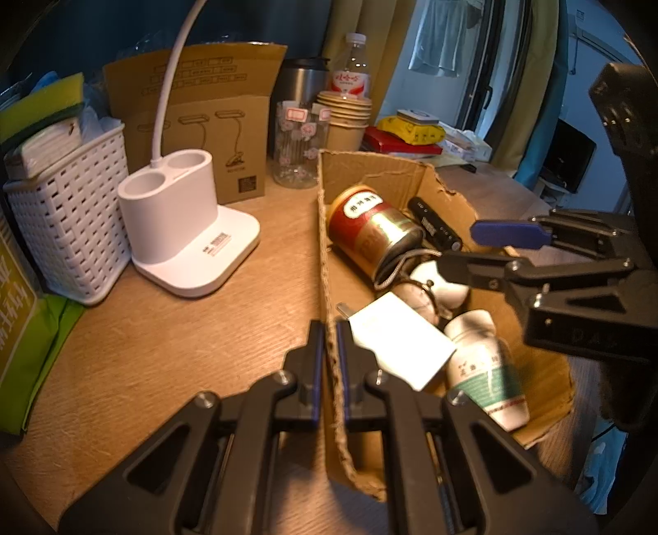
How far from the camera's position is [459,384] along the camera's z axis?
0.112m

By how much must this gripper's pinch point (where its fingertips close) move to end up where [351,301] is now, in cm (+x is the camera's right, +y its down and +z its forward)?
(1.8, -0.8, 5.3)

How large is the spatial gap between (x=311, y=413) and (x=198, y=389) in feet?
0.300

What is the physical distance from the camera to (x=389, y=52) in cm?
34.3

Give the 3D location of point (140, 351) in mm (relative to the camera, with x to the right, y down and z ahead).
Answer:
(-123, 57, 125)

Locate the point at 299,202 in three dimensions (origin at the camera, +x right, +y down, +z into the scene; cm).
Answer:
(-3.1, -7.0, 27.5)

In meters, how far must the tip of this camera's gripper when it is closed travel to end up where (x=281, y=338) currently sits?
0.041

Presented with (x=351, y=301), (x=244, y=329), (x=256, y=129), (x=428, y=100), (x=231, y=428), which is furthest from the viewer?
(x=428, y=100)

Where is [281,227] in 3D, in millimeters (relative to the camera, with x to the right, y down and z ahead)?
(-44, -36, 238)

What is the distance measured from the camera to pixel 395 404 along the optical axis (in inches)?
2.58

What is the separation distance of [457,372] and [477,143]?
0.672 meters

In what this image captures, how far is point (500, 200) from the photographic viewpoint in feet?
1.317

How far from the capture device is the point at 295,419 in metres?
0.066

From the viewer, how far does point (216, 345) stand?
0.143 metres

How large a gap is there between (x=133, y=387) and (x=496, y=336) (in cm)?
23.5

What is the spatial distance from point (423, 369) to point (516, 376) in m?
0.058

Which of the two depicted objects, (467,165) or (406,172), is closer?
(406,172)

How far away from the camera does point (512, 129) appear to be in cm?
81.5

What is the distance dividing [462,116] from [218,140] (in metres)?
1.194

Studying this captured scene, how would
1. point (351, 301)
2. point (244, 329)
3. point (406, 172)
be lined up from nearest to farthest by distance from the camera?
point (244, 329) → point (351, 301) → point (406, 172)

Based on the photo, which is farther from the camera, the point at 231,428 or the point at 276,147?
the point at 276,147

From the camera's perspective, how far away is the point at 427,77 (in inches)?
56.02

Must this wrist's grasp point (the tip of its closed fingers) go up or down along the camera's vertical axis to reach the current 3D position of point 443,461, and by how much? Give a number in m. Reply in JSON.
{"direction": "down", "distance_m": 0.024}

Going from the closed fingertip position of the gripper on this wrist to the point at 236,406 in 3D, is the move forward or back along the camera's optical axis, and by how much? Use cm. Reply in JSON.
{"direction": "back", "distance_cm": 6.3}

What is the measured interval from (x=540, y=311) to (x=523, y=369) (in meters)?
0.078

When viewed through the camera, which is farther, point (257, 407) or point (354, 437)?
point (354, 437)

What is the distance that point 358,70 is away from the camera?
0.308m
